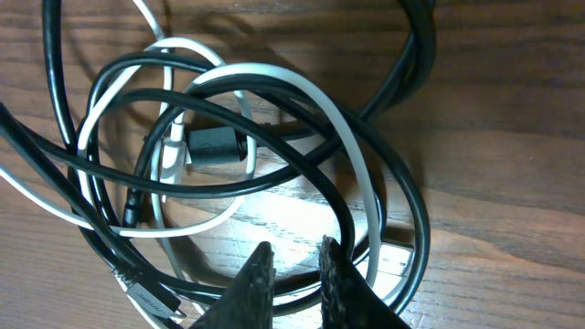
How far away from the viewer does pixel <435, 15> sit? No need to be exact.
9 centimeters
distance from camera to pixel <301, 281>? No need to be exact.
13 centimeters
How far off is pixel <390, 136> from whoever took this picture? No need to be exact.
10 centimeters
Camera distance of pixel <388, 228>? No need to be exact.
11 centimeters
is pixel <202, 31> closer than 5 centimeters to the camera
No
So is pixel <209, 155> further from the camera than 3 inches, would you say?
Yes
